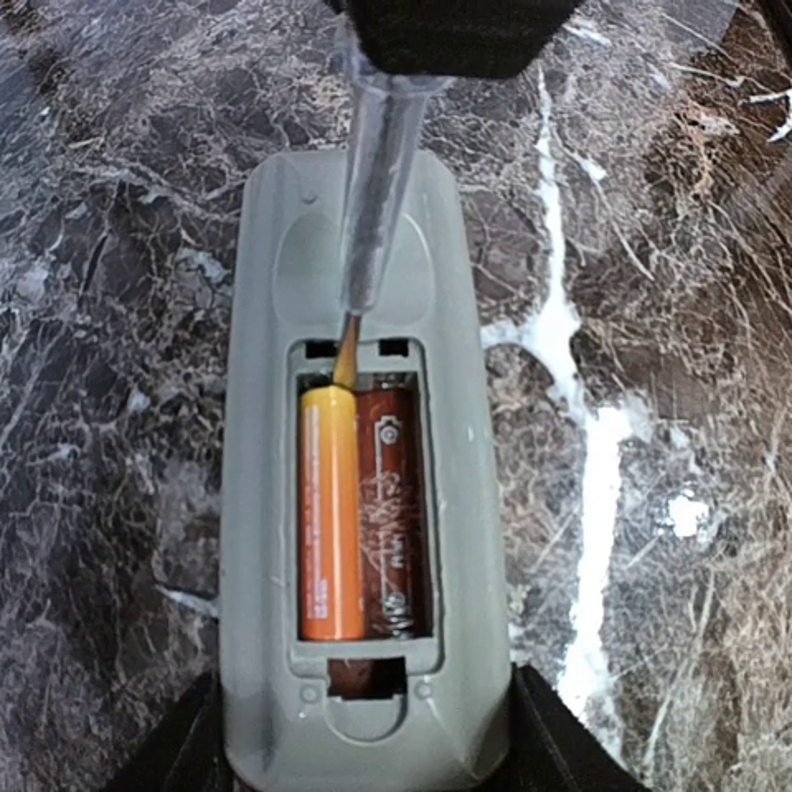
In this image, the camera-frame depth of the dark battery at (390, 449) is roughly 10 cm.
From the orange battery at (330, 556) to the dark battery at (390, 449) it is 2 cm.
